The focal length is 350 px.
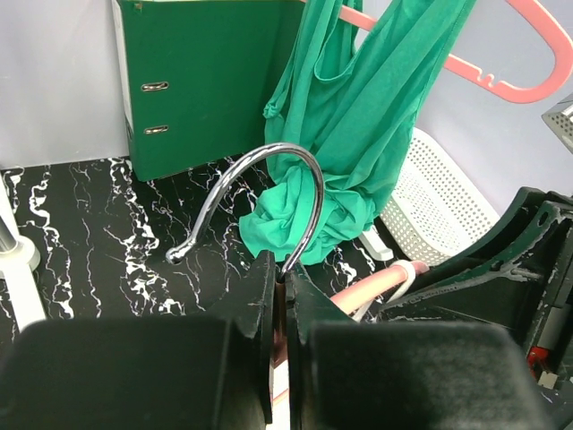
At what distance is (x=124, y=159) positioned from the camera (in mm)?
661

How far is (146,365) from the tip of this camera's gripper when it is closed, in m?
0.113

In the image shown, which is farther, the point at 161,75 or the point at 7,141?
the point at 7,141

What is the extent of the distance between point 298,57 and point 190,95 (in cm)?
17.9

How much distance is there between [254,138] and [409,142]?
336mm

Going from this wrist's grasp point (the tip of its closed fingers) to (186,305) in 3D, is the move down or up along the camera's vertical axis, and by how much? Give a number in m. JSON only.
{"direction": "down", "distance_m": 0.113}

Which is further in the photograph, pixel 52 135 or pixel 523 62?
pixel 523 62

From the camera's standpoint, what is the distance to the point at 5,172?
577mm

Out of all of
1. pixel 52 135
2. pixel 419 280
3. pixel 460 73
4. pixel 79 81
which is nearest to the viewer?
pixel 419 280

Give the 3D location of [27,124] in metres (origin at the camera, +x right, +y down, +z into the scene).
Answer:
(-0.405, -0.146, 0.536)

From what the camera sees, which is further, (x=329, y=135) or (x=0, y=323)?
(x=329, y=135)

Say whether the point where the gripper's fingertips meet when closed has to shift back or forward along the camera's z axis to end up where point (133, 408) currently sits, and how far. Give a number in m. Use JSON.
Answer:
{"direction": "back", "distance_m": 0.115}

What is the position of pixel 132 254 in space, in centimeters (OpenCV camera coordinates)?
(-24.6, 5.8, 55.2)

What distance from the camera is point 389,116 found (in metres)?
0.501

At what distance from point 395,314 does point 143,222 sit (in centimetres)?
48.6

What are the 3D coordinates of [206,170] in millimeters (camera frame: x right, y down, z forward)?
(-162, -95, 696)

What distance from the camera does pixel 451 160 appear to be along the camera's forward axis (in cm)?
81.3

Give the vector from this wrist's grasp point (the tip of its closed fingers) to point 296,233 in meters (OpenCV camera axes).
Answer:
(0.017, 0.007, 0.452)

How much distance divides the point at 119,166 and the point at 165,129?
0.143m

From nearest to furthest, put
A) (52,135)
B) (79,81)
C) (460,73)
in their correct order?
(460,73) < (79,81) < (52,135)

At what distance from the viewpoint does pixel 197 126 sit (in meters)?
0.610

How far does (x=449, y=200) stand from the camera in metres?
0.811

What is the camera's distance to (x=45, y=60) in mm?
475

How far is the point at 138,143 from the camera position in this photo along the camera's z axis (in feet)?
1.864

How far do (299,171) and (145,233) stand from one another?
0.983 ft

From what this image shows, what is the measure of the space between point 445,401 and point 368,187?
24.35 inches

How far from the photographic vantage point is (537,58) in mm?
627
